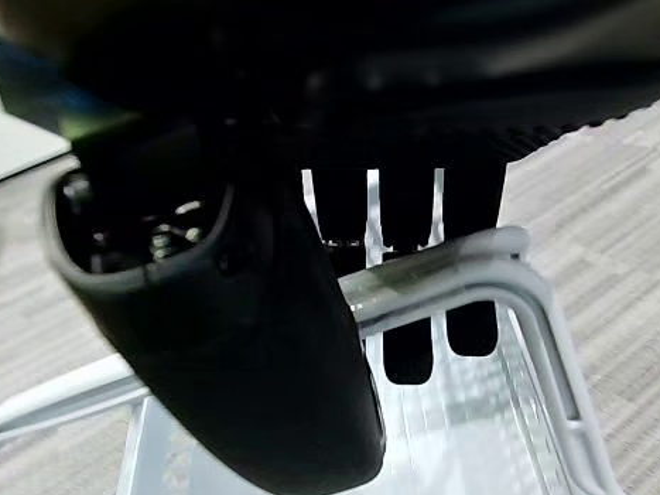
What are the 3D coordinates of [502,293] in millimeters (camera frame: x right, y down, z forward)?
(38, 10, 90)

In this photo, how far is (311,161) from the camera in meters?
0.07

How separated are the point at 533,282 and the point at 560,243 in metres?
0.98

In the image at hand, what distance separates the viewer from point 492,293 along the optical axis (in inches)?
3.53

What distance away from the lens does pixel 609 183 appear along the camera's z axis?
3.466ft

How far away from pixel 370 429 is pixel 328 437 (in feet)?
0.03

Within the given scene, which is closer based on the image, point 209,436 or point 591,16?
point 591,16

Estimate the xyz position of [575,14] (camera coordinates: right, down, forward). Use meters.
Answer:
(0.027, -0.025, 0.047)

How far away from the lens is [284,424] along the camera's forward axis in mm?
69

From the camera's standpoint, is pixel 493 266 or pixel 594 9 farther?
pixel 493 266

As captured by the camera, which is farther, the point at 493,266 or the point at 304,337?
the point at 493,266

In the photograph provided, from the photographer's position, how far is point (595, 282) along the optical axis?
82.8 cm

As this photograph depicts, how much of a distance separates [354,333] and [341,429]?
0.058 feet

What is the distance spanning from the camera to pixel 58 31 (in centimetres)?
5.1

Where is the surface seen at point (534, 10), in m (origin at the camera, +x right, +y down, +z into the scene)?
(0.022, -0.025, 0.047)

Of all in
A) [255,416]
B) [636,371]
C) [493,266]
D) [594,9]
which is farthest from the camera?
[636,371]

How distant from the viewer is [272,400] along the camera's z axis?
0.07 m

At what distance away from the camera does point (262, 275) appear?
5.7cm

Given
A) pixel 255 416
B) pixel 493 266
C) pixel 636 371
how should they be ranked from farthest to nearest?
pixel 636 371
pixel 493 266
pixel 255 416

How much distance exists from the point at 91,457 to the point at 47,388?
850 mm

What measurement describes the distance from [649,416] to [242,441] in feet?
2.49

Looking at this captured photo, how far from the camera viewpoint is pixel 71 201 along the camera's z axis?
0.07 meters

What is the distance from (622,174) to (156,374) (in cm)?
130.1
